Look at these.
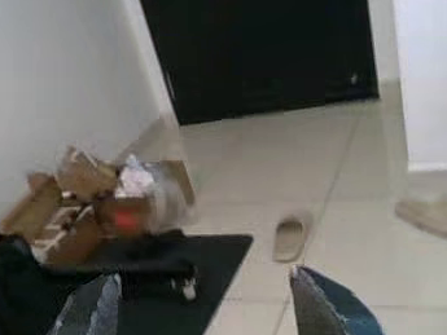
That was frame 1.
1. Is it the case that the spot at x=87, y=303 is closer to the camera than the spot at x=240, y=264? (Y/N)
Y
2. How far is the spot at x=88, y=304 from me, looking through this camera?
9 cm
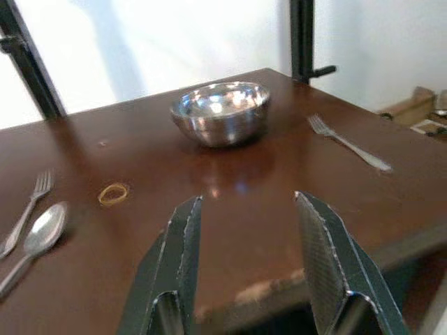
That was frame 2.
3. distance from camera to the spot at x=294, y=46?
91 cm
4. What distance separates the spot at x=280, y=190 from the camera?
33 cm
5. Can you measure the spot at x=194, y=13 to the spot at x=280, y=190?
77 cm
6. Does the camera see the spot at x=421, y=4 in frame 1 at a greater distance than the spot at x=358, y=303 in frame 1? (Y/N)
Y
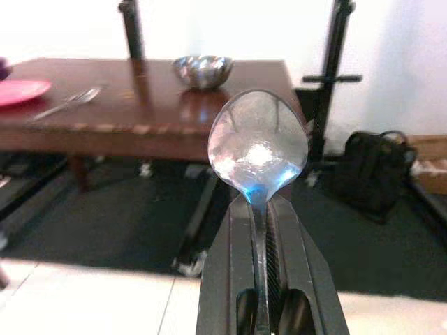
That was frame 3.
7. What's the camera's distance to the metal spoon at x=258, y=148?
12 cm
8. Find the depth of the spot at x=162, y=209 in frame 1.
160 cm
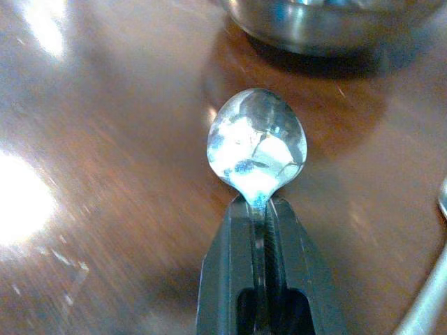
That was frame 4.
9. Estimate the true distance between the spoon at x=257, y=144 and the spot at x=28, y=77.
16 cm
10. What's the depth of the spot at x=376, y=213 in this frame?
12 cm
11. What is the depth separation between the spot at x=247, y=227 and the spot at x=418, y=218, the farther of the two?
4 cm
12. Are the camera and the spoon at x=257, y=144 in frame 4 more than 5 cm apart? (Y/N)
Y
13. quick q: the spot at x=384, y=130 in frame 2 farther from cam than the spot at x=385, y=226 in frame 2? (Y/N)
Y
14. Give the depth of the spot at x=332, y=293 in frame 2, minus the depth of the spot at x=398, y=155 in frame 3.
-103 cm
